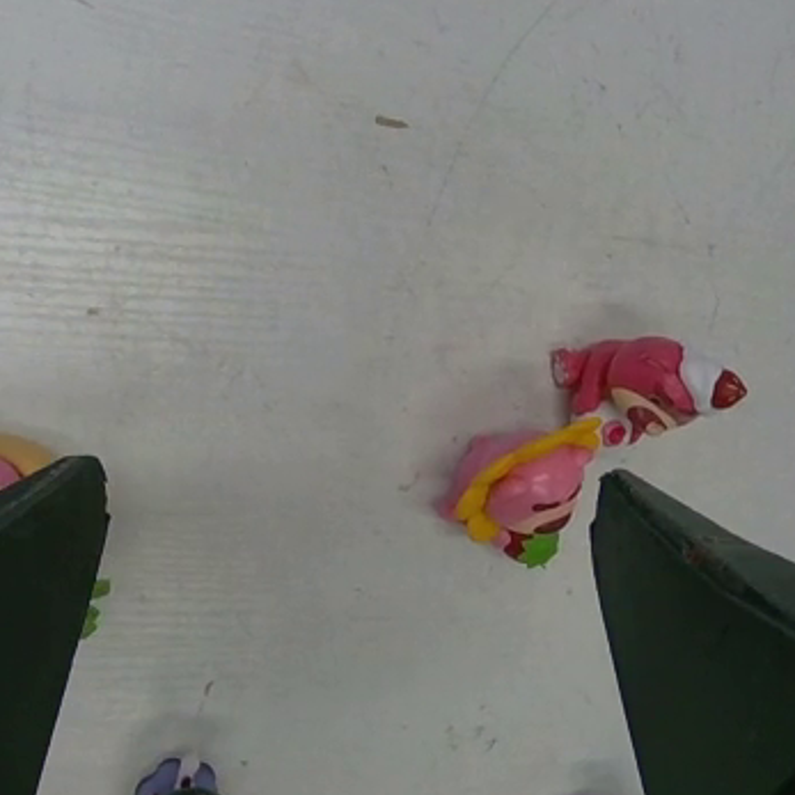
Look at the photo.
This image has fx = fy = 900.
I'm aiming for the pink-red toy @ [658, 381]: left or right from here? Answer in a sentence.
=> Relative to the gripper, the pink-red toy @ [658, 381] is on the right.
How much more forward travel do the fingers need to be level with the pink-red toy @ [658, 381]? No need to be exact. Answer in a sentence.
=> The approach depth from the fingertips to the pink-red toy @ [658, 381] is about 0.11 metres.
